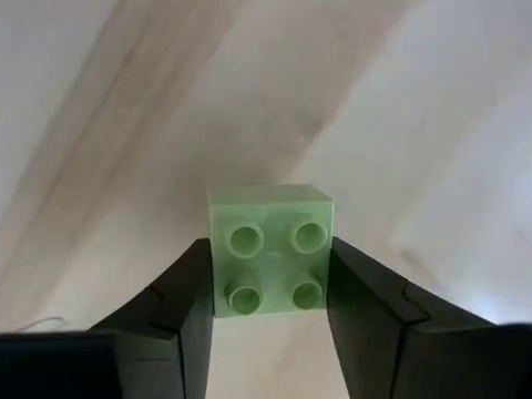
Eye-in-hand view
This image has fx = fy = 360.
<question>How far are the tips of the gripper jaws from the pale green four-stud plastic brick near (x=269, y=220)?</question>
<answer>roughly 0.9 in</answer>
